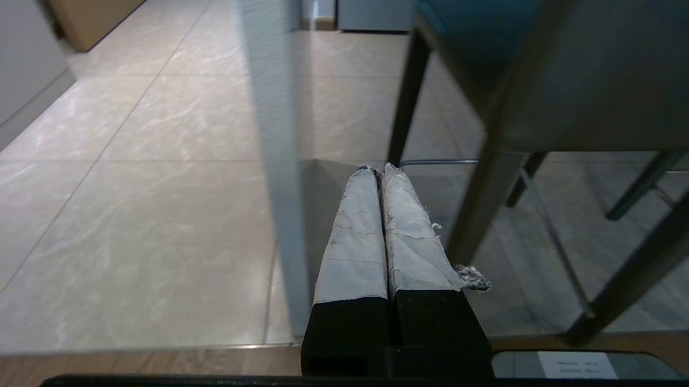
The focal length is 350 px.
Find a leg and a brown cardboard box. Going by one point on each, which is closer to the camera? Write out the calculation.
Leg: pixel (661, 253), depth ≈ 54.3 cm
Brown cardboard box: pixel (89, 18), depth ≈ 170.0 cm
Depths: 54.3 < 170.0
Answer: leg
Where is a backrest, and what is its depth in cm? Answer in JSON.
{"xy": [594, 97], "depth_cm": 32.0}
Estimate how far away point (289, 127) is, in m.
0.37
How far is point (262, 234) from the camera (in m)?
0.95
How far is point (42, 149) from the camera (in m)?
1.16
